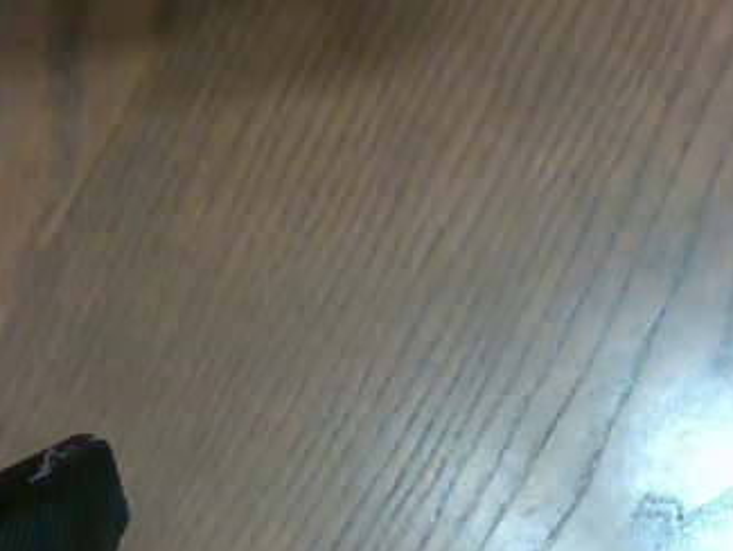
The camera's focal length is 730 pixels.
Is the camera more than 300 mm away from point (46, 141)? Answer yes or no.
no

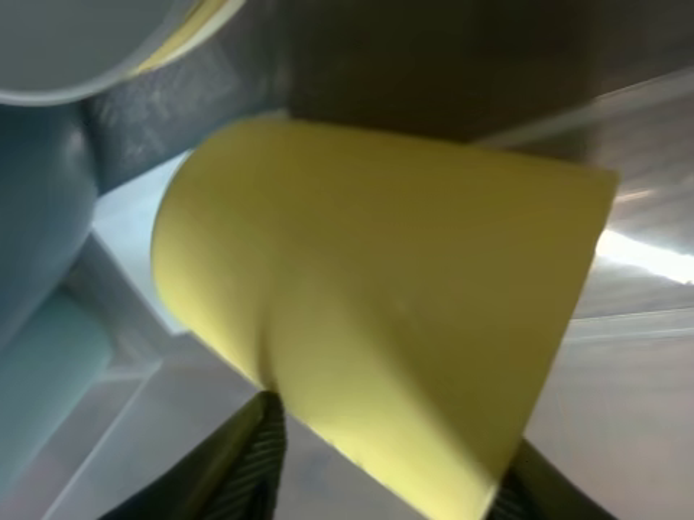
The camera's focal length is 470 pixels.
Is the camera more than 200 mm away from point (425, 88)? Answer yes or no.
no

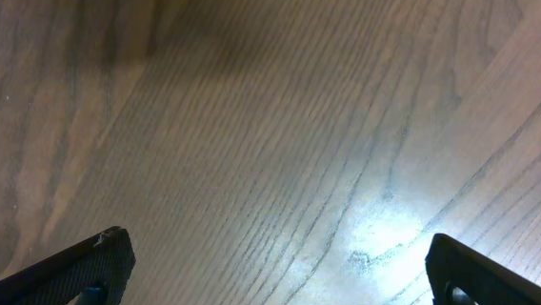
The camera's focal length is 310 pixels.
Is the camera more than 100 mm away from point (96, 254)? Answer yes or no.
no

